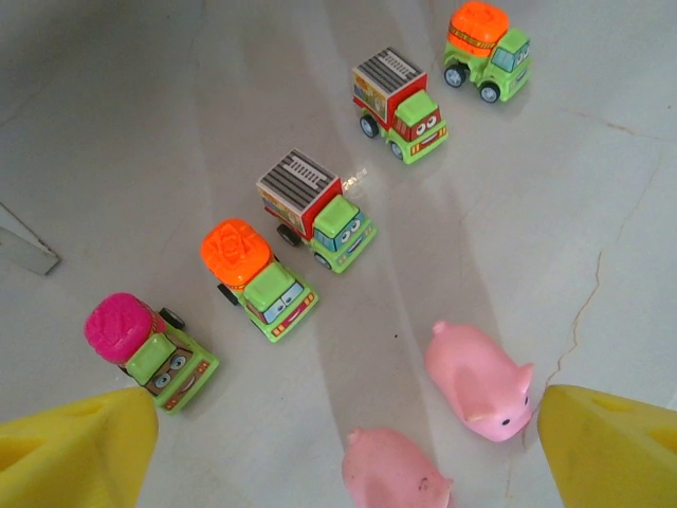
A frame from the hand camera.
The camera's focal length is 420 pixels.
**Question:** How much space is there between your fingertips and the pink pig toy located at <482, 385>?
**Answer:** 7.8 cm

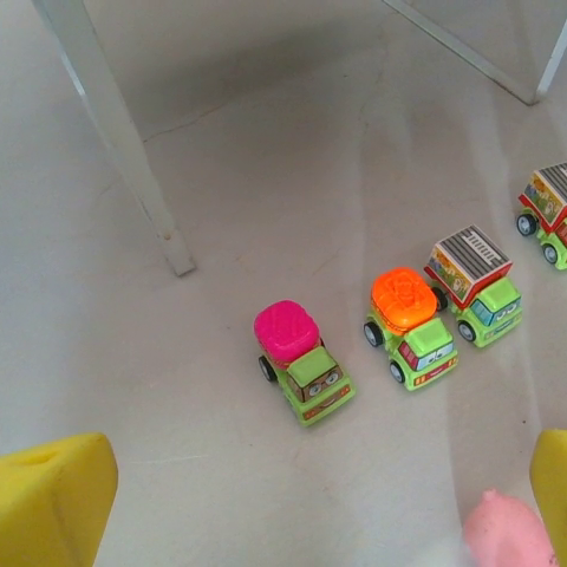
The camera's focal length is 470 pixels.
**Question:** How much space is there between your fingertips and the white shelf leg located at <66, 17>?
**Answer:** 15.5 cm

